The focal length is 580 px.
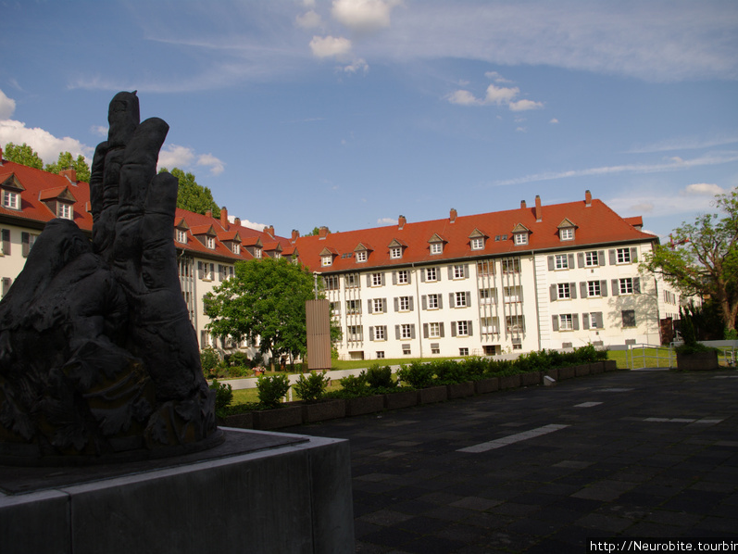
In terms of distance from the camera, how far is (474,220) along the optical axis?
60.7 metres

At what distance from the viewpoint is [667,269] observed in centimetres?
4758

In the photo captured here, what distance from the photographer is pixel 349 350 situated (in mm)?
61061

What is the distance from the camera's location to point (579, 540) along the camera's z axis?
191 inches

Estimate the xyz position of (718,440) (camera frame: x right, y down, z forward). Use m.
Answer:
(5.39, 2.53, 9.04)

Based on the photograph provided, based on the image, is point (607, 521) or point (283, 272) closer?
point (607, 521)

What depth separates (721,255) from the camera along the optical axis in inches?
1910

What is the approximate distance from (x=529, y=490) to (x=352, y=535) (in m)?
2.64

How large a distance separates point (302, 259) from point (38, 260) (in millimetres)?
61807

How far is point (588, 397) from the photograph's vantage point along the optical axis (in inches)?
627

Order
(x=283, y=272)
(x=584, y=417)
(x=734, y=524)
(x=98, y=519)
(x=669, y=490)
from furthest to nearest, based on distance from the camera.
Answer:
(x=283, y=272) > (x=584, y=417) > (x=669, y=490) > (x=734, y=524) > (x=98, y=519)

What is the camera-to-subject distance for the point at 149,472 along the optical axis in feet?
12.7

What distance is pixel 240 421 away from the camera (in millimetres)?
11077

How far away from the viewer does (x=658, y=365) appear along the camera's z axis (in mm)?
29903

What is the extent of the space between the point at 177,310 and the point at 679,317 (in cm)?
6033

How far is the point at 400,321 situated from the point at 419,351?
3.56m

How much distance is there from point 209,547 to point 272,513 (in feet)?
1.70

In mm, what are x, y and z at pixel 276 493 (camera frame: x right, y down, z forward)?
(-689, 1608, 4274)

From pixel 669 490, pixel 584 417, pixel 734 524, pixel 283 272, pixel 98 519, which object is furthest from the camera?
pixel 283 272

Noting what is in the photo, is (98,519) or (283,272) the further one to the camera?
(283,272)

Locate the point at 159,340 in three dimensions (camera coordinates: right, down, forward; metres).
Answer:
(-1.74, 0.53, 4.75)

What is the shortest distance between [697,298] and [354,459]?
76.8 m

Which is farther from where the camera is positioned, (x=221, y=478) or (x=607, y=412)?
(x=607, y=412)
